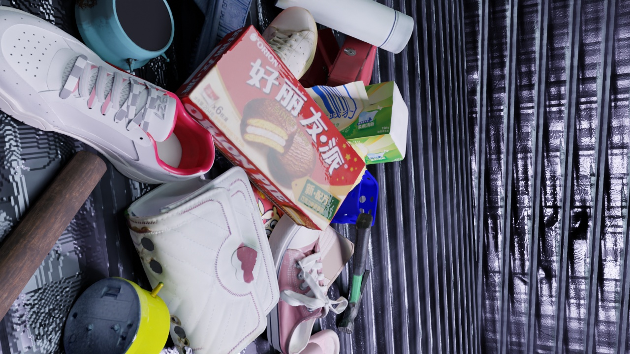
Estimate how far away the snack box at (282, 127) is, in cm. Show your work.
Edge pixels: (208, 55), (338, 208)
True span ~ 24.1 cm
Apparent span = sqrt((338 - 208)**2 + (208 - 55)**2) = 201 px
Focal length ~ 450 px
Depth = focal length * true span / apparent span = 450 * 24.1 / 201 = 54.0 cm
